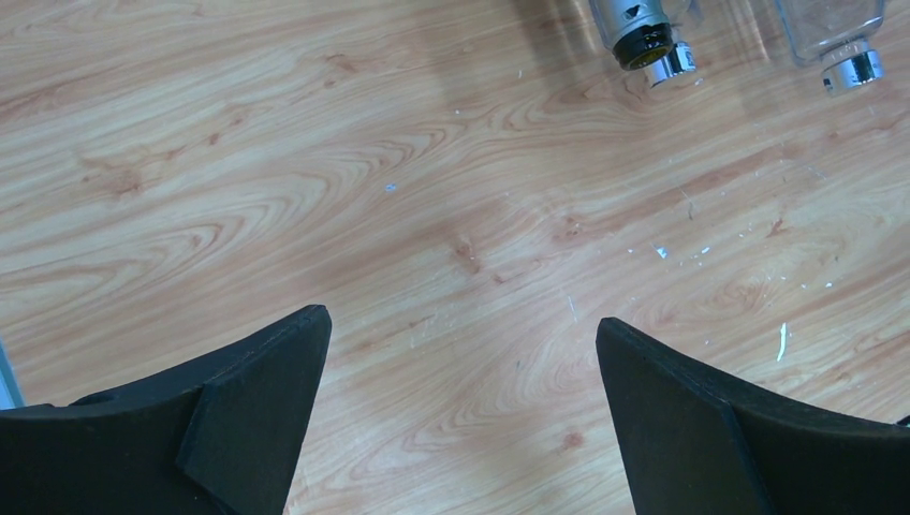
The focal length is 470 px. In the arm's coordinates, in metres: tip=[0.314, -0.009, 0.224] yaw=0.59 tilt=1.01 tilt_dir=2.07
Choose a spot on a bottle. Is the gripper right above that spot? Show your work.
Bottle: pixel (832, 26)
Going straight down, the gripper lands at: (427, 320)
Offset right in the picture ≈ 0.295 m
Offset up in the picture ≈ 0.224 m
Picture right, in the arm's axes = (cos(yaw), sin(yaw)) = (cos(0.59), sin(0.59)) = (0.831, 0.556)
Picture up, in the arm's axes = (-sin(yaw), cos(yaw)) = (-0.556, 0.831)
Move = offset right · picture right + offset up · picture up = 0.295 · (0.831, 0.556) + 0.224 · (-0.556, 0.831) = (0.121, 0.350) m
Target = tip + move = (0.314, -0.009) + (0.121, 0.350) = (0.435, 0.341) m
Distance to move = √(0.121² + 0.350²) = 0.370 m
Lined up (within 0.02 m)? 0.370 ≥ 0.02, so no
